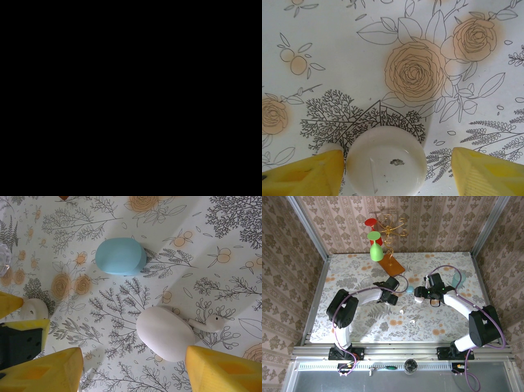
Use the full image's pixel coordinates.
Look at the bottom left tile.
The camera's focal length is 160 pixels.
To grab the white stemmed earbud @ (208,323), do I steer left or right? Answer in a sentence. In this image, the white stemmed earbud @ (208,323) sits on the gripper's right.
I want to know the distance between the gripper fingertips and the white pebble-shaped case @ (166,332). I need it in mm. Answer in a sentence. The straight-line distance between the gripper tips and the white pebble-shaped case @ (166,332) is 60 millimetres.
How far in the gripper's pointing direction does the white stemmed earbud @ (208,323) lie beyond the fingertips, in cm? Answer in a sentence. The forward distance from the fingertips along the gripper's pointing direction to the white stemmed earbud @ (208,323) is 5.3 centimetres.
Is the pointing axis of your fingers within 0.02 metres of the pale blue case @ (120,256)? Nope.
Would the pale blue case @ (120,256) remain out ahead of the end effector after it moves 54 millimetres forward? Yep.
